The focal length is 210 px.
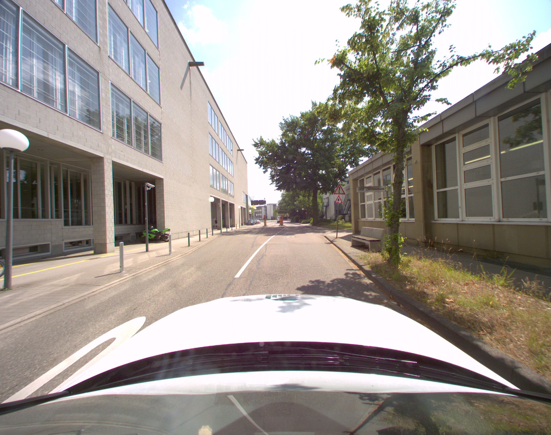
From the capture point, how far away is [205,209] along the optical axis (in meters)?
24.7

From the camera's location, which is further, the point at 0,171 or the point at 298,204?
the point at 298,204

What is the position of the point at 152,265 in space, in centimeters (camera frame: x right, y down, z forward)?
(-457, 174, 744)

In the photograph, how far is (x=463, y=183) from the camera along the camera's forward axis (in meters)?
8.72

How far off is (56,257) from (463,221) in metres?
17.1

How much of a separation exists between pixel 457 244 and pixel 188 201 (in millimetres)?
19836

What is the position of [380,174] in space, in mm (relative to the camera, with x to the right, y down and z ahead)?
(8139, -3289, 16576)

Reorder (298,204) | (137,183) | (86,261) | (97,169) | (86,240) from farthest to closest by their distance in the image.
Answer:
(298,204) > (137,183) > (86,240) > (97,169) > (86,261)

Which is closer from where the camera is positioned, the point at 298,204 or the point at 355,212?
the point at 355,212

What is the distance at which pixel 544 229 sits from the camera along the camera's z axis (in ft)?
16.4

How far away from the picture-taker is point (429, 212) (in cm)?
854

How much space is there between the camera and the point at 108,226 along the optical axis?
1033 centimetres

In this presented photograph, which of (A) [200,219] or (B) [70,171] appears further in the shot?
(A) [200,219]

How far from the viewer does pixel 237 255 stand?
8.60m

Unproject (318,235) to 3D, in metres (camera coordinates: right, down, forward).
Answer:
(3.23, 1.60, 17.12)

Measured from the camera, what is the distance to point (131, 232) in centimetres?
1569

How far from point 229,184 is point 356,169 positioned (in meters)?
28.6

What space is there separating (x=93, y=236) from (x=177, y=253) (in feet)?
22.3

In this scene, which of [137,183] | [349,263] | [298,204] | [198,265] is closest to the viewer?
[349,263]

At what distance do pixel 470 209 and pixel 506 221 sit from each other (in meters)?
3.31

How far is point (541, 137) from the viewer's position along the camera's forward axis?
5028mm

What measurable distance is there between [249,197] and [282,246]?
198 feet

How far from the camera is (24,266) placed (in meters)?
7.60
